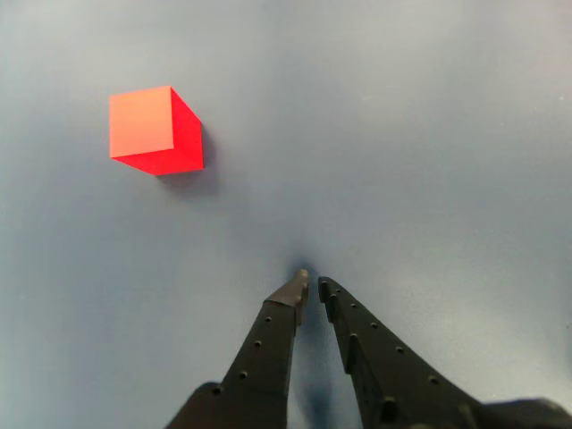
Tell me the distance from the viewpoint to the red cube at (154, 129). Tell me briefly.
Roughly 11.7 centimetres from the viewpoint.
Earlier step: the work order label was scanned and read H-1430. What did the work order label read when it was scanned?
The work order label read H-1430.
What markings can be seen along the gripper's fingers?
They have a row of small round holes along them.
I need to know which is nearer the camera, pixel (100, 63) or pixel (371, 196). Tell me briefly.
Should be pixel (371, 196).
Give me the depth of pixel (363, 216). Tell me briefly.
It's about 13.6 centimetres away.
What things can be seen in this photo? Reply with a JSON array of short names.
["cube", "gripper fingers", "table surface"]
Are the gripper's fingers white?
No, they are black.
